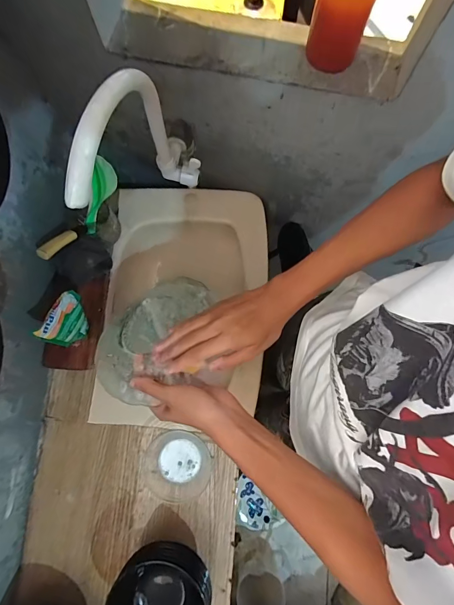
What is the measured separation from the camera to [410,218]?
396mm

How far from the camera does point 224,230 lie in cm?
77.9

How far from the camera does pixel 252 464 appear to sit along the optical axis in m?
0.40

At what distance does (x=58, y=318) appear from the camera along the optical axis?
0.58 metres

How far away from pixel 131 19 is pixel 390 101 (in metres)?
0.38

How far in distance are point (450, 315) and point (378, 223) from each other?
0.561ft

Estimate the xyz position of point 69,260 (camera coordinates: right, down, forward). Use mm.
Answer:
(-303, -81, 663)

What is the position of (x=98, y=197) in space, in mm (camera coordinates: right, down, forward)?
(-243, -199, 653)

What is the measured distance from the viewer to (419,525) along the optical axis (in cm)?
29.0

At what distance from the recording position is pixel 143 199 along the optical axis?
0.78 metres

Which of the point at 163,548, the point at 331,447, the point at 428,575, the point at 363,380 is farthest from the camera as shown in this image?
the point at 163,548

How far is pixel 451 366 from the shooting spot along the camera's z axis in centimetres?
25.5

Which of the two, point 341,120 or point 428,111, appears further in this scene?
point 341,120

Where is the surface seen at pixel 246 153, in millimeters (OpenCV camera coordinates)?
(36, -279, 642)

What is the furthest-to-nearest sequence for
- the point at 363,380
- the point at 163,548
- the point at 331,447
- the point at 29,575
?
the point at 29,575 > the point at 163,548 > the point at 331,447 > the point at 363,380

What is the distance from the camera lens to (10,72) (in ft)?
1.80

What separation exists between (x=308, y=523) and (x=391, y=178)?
0.54 meters

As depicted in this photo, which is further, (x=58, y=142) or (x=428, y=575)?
(x=58, y=142)

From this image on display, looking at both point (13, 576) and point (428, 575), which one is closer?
point (428, 575)

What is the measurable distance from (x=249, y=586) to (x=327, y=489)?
112.0 centimetres

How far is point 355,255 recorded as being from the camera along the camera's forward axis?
43.6 cm

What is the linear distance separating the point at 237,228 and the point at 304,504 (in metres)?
0.56

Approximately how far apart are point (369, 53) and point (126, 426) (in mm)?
737
